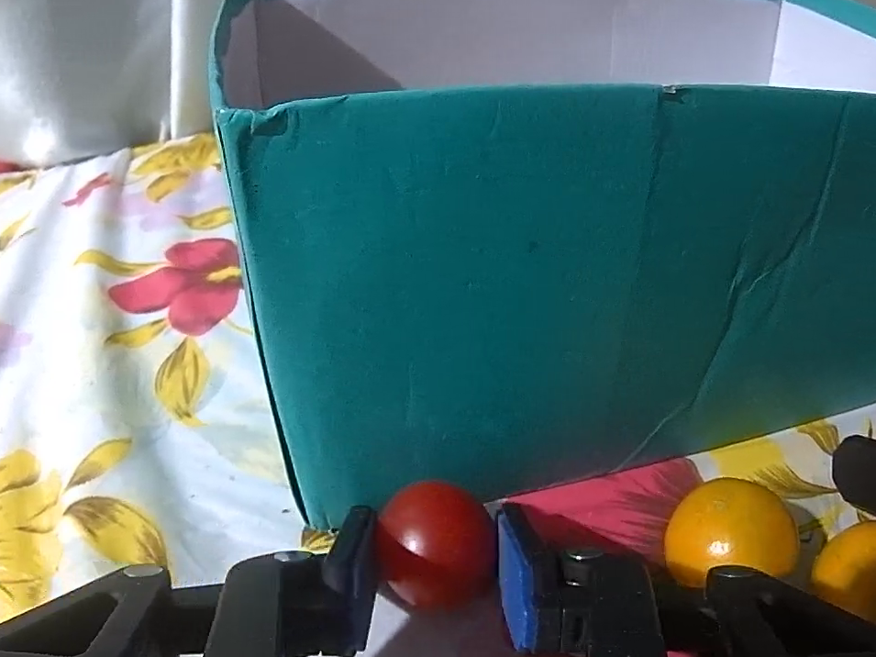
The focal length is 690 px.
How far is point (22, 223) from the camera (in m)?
0.32
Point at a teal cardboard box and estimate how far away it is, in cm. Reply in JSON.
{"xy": [559, 220], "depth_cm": 12.6}
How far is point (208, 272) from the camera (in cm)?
26.8
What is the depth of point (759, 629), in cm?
7.6
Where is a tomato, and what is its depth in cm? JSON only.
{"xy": [438, 535], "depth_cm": 13.4}
